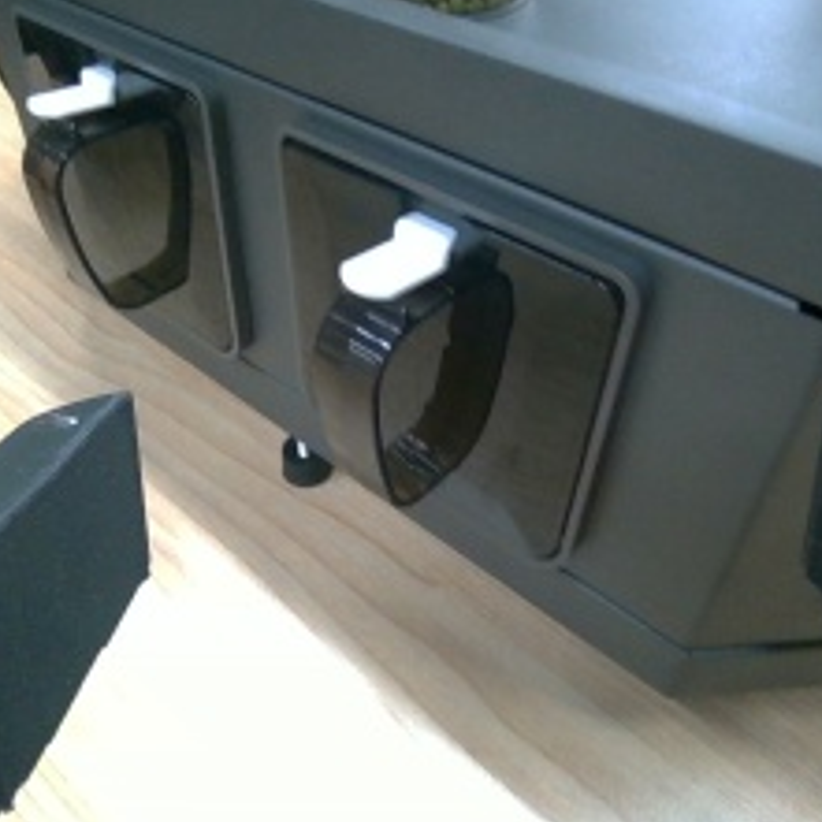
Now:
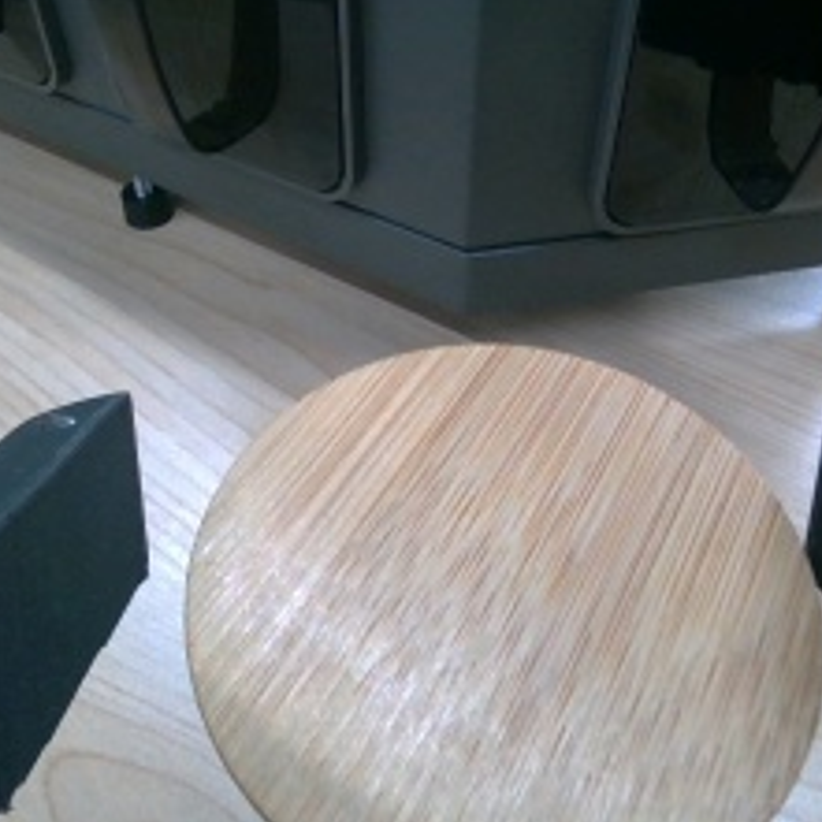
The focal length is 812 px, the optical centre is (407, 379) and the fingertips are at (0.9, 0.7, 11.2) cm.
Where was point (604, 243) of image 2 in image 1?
out of view
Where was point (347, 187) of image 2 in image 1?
[566, 553]
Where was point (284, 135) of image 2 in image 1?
[496, 475]
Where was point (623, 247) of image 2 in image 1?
out of view
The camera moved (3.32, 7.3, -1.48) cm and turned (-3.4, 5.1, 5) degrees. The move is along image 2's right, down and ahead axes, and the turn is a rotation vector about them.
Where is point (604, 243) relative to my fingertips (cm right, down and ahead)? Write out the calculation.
Match in image 1: out of view, so can't triangulate
Depth ≈ 18.9 cm
Right of the camera = (x − centre x) × depth ÷ focal length = (604 − 407) × 18.9 ÷ 812 = 4.6 cm
Down from the camera = (y − centre y) × depth ÷ focal length = (243 − 379) × 18.9 ÷ 812 = -3.2 cm
Offset = (right, down, depth) − fingertips = (4.6, -3.2, 18.9) − (0.9, 0.7, 11.2) = (3.7, -3.9, 7.7) cm
Would closing now pinch that exact spot? no
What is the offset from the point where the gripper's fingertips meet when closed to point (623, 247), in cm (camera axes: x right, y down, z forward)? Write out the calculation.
Match in image 1: out of view, so can't triangulate
Depth ≈ 19.1 cm
Right of the camera = (x − centre x) × depth ÷ focal length = (623 − 407) × 19.1 ÷ 812 = 5.1 cm
Down from the camera = (y − centre y) × depth ÷ focal length = (247 − 379) × 19.1 ÷ 812 = -3.1 cm
Offset = (right, down, depth) − fingertips = (5.1, -3.1, 19.1) − (0.9, 0.7, 11.2) = (4.2, -3.8, 7.9) cm
Would closing now pinch that exact spot? no
